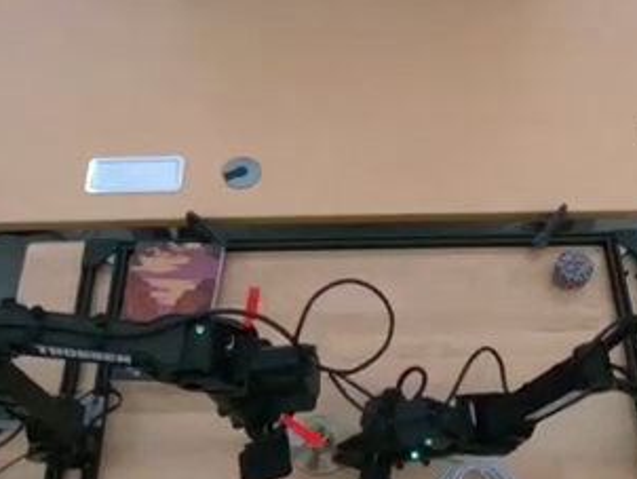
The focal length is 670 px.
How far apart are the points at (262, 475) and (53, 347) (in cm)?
27.6
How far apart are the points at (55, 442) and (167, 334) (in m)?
0.333
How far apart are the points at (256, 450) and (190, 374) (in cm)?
16.8
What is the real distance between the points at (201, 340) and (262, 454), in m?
0.186
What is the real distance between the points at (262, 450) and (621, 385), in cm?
41.3
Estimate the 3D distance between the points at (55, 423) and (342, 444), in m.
0.396
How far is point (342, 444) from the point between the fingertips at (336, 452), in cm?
1.6
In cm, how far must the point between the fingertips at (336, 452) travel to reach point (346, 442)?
2.3
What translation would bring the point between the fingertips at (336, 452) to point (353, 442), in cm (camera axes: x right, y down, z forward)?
2.5, -1.7, -0.5
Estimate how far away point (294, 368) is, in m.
0.712
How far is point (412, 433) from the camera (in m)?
0.839
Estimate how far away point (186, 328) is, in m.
0.682
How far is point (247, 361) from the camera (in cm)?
71.8
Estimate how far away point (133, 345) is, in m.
0.669
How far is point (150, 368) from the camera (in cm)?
68.0
